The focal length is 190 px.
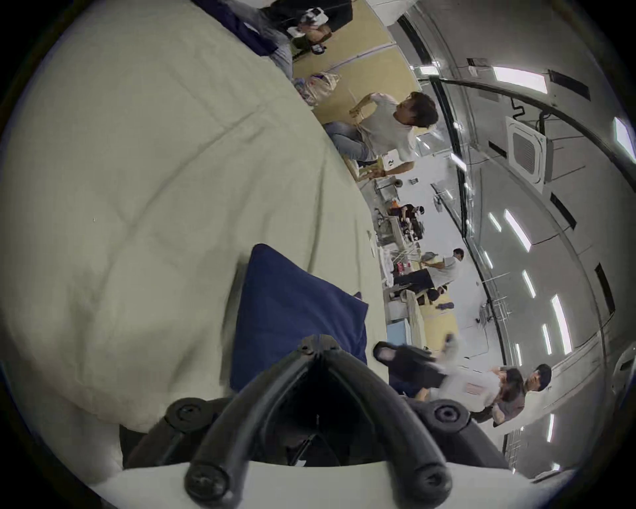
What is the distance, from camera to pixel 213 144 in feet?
0.71

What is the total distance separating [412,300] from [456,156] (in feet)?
20.15

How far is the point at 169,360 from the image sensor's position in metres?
0.11

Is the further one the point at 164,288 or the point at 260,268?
the point at 260,268

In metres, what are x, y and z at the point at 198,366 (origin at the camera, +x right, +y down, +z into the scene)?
(-0.110, 0.103, 0.132)

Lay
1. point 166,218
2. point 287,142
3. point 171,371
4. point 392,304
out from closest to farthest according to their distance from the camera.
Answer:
1. point 171,371
2. point 166,218
3. point 287,142
4. point 392,304

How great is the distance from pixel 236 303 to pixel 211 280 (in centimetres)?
3.9

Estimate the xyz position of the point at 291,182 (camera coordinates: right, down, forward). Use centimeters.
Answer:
(-5.7, -15.5, 38.1)

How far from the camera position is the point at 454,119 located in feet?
14.57

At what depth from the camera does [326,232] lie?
463mm

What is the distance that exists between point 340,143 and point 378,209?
454.3 cm

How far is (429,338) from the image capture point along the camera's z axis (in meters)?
4.04

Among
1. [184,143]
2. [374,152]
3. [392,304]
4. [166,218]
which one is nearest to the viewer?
[166,218]

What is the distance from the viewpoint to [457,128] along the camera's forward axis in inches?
183.81

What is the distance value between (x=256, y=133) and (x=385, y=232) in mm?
4562

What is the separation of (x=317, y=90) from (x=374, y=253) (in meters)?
1.51

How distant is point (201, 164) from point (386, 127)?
1493mm

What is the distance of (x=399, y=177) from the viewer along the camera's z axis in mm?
7176

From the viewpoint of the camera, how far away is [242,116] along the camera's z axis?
0.945 feet

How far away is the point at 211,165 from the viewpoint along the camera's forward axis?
0.21 meters

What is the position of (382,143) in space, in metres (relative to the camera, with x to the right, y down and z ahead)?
(0.533, -0.926, 1.332)

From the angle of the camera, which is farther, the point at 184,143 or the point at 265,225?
the point at 265,225

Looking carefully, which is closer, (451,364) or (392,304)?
(451,364)
